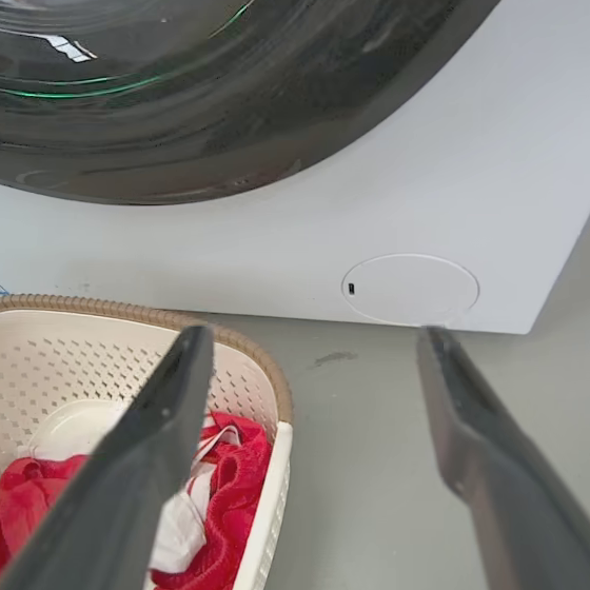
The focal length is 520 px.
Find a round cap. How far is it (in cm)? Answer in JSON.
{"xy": [410, 290], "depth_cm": 45.1}
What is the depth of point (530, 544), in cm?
6.8
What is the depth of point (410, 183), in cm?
34.7
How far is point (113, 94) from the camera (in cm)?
29.5
